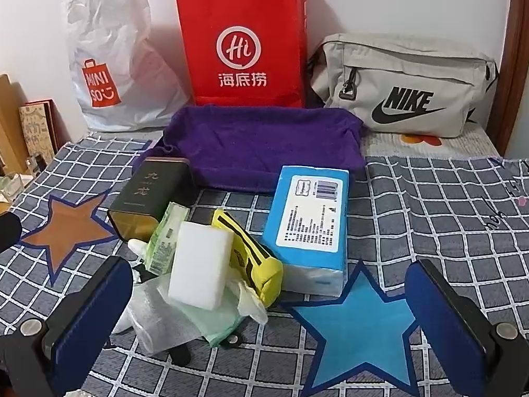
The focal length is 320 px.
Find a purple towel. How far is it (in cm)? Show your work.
Location: (235, 148)
Endpoints: (153, 146), (360, 152)
Size in the image = sqrt((360 - 153)^2 + (152 - 146)^2) = 207 px
Real size: about 34.7 cm
Distance = focal length * real size / size in the image = 320 * 34.7 / 207 = 53.6 cm
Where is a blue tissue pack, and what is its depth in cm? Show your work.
Location: (304, 232)
Endpoints: (265, 226), (345, 233)
Size in the image = sqrt((345 - 265)^2 + (233 - 226)^2) = 80 px
Real size: about 8.8 cm
Distance = focal length * real size / size in the image = 320 * 8.8 / 80 = 35.2 cm
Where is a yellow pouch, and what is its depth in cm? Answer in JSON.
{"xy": [255, 263], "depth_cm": 29.1}
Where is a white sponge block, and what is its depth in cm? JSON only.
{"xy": [203, 249], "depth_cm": 29.5}
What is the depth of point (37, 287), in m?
0.332
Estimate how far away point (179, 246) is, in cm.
30.0
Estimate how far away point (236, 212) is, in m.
0.444
